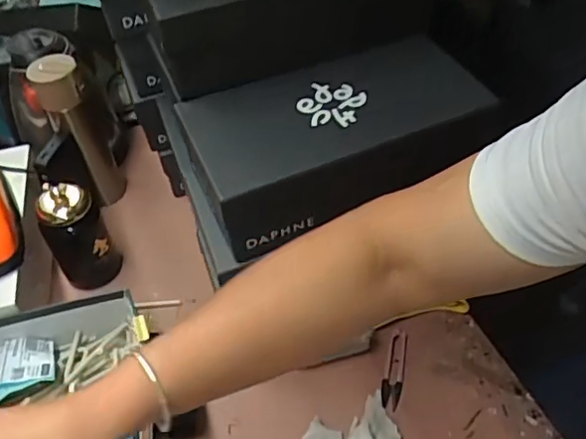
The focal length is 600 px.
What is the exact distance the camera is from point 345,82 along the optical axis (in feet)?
2.088

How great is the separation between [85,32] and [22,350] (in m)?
0.477

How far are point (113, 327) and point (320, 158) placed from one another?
370 millimetres

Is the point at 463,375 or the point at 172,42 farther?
the point at 463,375

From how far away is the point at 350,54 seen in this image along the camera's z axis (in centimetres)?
71.7

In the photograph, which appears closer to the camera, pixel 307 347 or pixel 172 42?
pixel 307 347

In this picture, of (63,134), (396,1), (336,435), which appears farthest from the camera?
(63,134)

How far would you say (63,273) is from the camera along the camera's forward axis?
831 mm

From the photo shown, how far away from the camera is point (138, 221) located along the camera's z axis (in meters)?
0.903

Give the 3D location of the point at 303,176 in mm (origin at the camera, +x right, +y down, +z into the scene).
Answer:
(10, -40, 560)

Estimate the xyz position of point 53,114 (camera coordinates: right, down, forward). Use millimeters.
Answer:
(-323, -141, 814)

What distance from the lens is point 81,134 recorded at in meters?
0.849

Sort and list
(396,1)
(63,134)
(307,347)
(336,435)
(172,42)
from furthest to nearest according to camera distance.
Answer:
(63,134)
(396,1)
(336,435)
(172,42)
(307,347)

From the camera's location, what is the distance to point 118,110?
3.521 feet

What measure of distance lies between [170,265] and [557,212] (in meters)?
0.628

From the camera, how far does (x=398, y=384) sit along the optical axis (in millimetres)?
707

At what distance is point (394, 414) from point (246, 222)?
291mm

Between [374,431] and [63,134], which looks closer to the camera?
[374,431]

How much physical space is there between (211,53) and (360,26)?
197 mm

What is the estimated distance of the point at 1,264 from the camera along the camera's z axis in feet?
2.313

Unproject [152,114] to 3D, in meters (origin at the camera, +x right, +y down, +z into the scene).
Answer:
(-0.194, -0.145, 0.834)

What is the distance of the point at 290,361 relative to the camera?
0.407 meters

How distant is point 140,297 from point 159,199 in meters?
0.198
